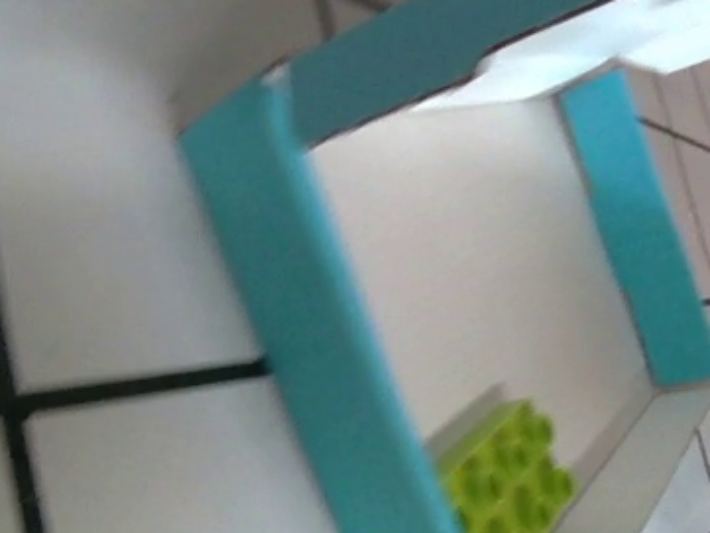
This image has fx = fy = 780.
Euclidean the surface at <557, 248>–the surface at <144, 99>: 16.9 cm
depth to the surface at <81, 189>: 13.9 cm
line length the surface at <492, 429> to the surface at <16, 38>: 13.4 cm
